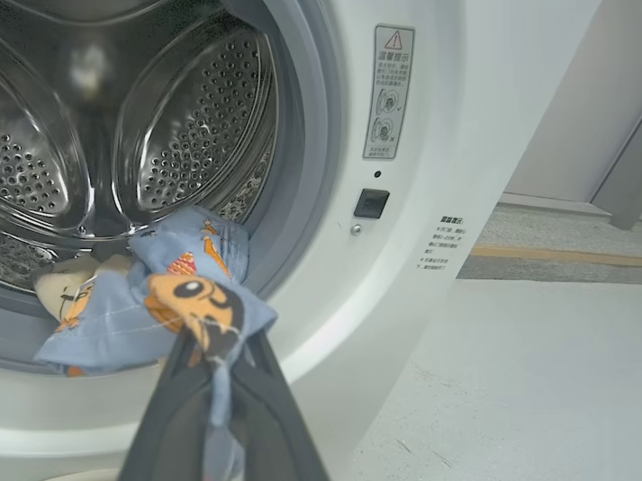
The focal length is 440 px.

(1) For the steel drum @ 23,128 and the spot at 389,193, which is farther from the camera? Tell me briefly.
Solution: Looks like the steel drum @ 23,128.
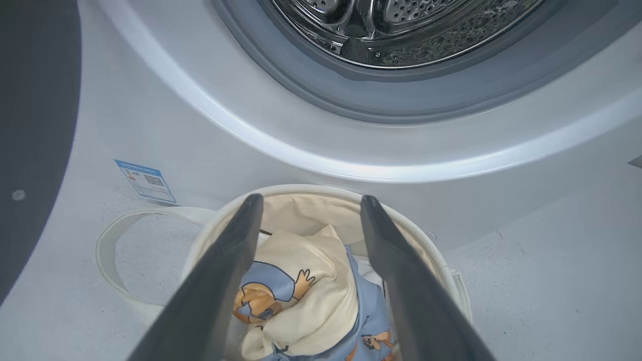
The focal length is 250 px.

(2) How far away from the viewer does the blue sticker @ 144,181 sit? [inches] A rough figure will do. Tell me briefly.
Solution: It's about 16 in away.
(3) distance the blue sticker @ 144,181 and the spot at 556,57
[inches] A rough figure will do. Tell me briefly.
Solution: roughly 22 in
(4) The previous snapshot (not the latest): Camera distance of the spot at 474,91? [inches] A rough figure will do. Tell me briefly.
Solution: It's about 12 in away.
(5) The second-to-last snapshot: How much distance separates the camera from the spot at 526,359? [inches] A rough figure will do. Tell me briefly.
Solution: Roughly 44 in from the viewpoint.
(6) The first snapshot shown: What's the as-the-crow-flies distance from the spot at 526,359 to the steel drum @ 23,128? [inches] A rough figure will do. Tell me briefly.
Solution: They're about 45 in apart.
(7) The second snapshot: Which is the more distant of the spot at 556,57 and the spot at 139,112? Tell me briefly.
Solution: The spot at 139,112 is further away.
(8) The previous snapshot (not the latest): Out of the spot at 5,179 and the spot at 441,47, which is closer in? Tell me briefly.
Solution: The spot at 441,47 sits closer.
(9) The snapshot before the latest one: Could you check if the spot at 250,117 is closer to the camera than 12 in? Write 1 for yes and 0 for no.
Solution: 0
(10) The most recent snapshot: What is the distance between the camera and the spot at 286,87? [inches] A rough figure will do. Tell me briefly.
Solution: The depth is 10 in.
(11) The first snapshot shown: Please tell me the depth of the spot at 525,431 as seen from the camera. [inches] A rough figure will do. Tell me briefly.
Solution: 35 in from the camera.
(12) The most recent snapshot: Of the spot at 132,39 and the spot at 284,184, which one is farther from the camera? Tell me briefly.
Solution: Probably the spot at 284,184.
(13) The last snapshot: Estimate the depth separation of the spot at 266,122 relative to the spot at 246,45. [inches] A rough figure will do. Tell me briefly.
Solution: 3 in farther.
